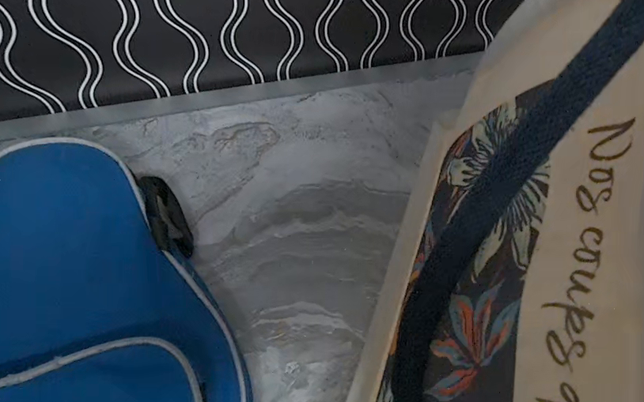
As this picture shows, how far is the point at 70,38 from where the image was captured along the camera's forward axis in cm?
51.4

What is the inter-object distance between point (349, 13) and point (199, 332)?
0.308m

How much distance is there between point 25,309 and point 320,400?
183mm

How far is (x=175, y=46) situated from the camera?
531 mm

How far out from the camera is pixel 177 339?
14.62 inches

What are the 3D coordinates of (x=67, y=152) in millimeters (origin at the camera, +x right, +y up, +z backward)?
(-169, 27, -458)

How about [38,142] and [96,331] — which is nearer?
[96,331]

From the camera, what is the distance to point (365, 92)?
53.0 cm

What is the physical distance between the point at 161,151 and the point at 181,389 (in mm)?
218

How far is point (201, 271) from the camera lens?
0.438 meters

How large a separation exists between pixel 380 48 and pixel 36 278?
1.139ft

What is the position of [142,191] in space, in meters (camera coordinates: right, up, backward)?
(-0.120, 0.002, -0.445)

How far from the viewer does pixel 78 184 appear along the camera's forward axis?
44.3 cm

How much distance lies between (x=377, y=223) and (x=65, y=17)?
0.898 feet

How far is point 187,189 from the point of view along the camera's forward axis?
47.8 cm

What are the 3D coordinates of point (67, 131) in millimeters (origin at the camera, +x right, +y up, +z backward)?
(-190, 46, -518)

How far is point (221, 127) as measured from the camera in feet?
1.681

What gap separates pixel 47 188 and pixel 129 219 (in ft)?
0.179

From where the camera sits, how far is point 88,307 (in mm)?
383
